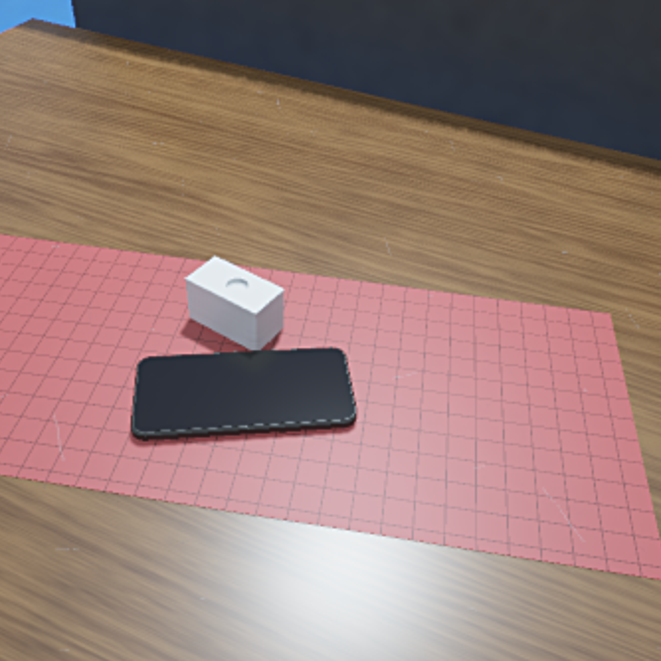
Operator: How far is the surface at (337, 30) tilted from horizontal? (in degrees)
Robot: 90 degrees
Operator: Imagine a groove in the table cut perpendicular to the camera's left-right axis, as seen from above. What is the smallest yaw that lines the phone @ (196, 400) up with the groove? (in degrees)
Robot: 80 degrees
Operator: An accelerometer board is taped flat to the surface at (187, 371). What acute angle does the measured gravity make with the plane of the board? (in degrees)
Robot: 90 degrees
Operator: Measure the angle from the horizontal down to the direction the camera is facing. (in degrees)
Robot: 43 degrees
